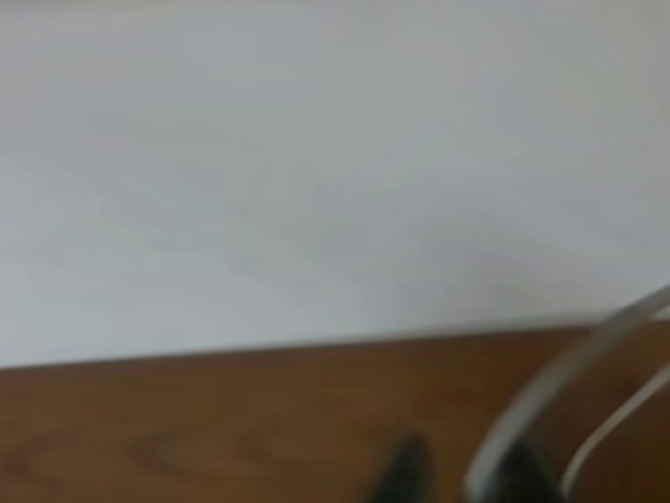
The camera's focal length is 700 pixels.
| distance camera to the spot at pixel (13, 480) | 0.63 meters |
| the spot at pixel (579, 26) vs the spot at pixel (589, 292) farther | the spot at pixel (589, 292) |
| lens-to-spot at pixel (576, 469) distance | 0.54 meters |
| the spot at pixel (345, 7) depth (from camera) | 0.47 meters |
